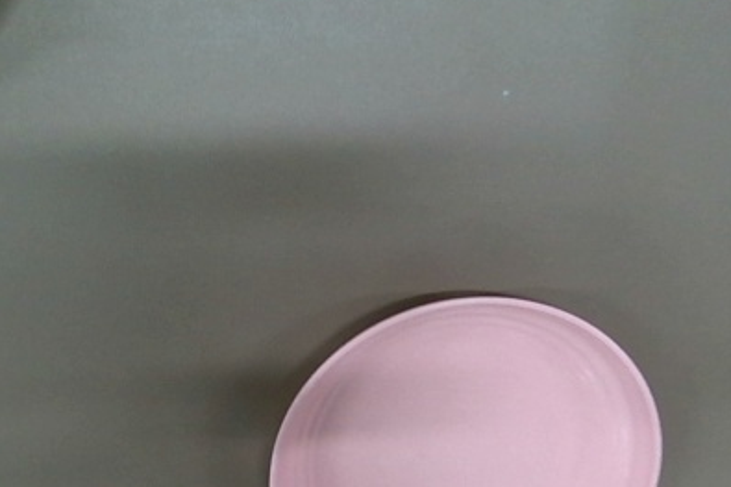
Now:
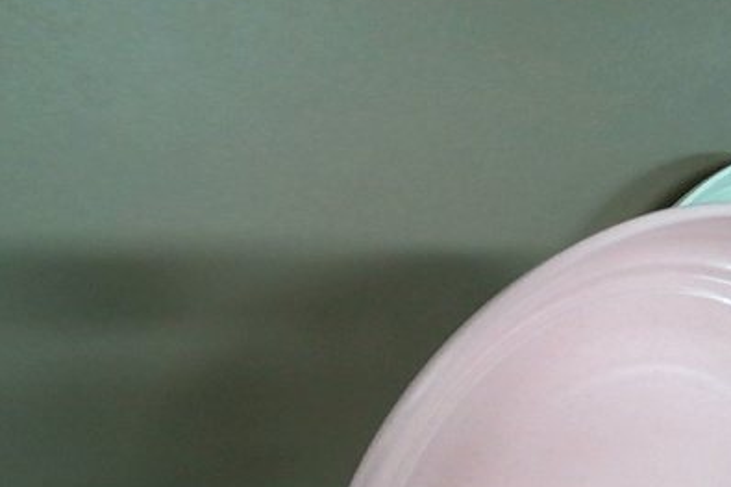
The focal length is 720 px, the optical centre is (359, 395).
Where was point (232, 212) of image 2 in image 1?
out of view
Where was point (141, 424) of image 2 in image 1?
[711, 362]
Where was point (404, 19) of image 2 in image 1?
out of view
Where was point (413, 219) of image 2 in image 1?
out of view
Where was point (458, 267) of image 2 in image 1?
out of view
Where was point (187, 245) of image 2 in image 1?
out of view
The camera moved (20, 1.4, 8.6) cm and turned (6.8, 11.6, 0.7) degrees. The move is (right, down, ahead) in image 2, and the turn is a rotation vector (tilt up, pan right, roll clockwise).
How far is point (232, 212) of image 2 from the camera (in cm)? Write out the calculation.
Match in image 1: out of view, so can't triangulate
Depth by eye ≈ 29.7 cm
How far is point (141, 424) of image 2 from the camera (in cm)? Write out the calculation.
Match in image 1: (711, 362)
Lens distortion: small
Corrected for the turn = (711, 362) rotated by (-6.8, -11.6, -0.7) degrees = (545, 444)
Parallax in x = 545 − 141 = 404 px
Pixels from centre = 545 − 359 = 186 px
Depth = (focal length × move right − pixels from centre × move ahead) ÷ parallax = (720 × 20 − 186 × 8.6) ÷ 404 = (14400 − 1599.6) ÷ 404 = 12800.4 ÷ 404 = 31.7 cm
